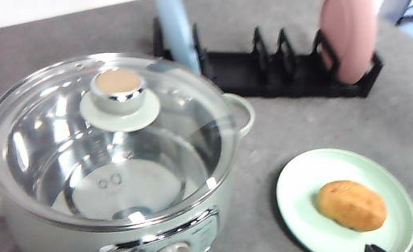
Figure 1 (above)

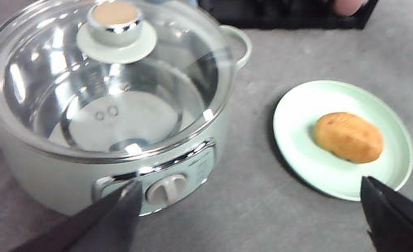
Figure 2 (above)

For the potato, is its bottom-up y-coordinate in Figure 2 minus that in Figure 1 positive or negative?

positive

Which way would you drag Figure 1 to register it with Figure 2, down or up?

up

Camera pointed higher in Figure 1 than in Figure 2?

yes

